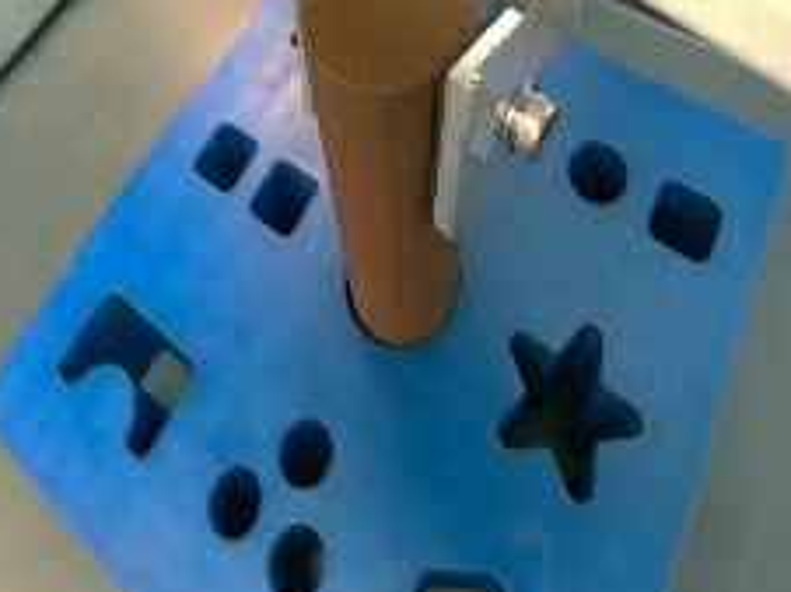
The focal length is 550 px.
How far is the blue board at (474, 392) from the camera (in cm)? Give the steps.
Physical size ≈ 23.8 cm
Opposite edges: (63, 275), (703, 458)
Size in pixels = √((703 - 63)² + (458 - 275)²) = 666 px
Depth = focal length × physical size / size in pixels = 550 × 23.8 / 666 = 19.7 cm
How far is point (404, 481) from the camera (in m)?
0.177
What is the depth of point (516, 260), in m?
0.201
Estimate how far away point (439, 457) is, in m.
0.179
